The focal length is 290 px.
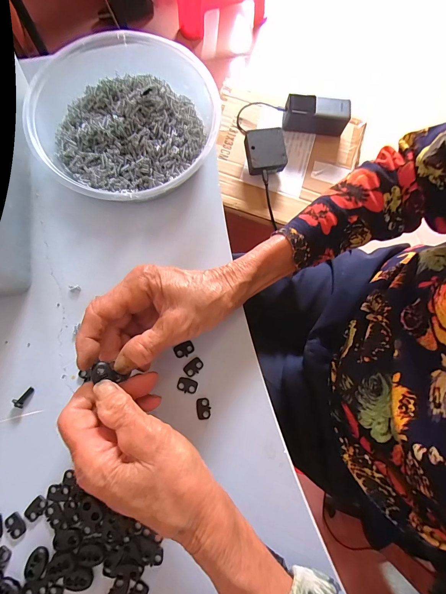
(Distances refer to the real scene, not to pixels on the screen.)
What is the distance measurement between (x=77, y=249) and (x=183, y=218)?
11.3cm

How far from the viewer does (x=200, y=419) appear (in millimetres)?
264

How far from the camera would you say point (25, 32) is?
45.34 inches

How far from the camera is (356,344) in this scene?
347 mm

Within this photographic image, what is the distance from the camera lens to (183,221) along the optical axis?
1.005 feet

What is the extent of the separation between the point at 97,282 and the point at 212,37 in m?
1.51

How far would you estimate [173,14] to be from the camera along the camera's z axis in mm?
1275

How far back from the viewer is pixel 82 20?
128.5cm

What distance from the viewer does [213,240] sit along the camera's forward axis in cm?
31.5

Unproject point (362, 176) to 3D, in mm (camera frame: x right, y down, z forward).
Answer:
(136, -118, 285)

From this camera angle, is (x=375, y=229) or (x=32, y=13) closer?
(x=375, y=229)

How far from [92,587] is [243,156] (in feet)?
2.19

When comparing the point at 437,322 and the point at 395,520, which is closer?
the point at 437,322

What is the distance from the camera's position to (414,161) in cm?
27.0

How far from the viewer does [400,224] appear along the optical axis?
30.1cm

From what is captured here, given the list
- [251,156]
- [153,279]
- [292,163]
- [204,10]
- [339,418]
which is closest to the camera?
[153,279]

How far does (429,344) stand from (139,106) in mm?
376

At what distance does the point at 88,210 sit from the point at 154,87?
0.486ft

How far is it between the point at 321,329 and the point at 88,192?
0.32 m

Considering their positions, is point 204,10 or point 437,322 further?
point 204,10

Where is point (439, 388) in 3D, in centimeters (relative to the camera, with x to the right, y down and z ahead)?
(17.8, 7.5, 24.2)

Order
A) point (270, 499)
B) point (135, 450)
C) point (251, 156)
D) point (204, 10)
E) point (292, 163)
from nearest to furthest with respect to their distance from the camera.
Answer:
point (135, 450), point (270, 499), point (251, 156), point (292, 163), point (204, 10)

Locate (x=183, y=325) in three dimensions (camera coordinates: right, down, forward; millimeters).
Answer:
(-30, 22, 219)
